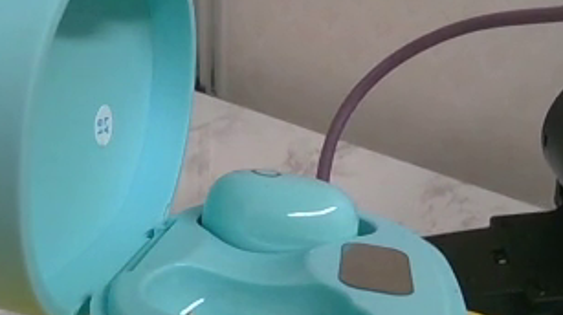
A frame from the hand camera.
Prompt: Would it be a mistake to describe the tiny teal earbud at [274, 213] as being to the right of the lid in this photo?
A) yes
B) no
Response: B

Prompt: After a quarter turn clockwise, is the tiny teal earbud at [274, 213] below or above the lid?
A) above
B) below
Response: B

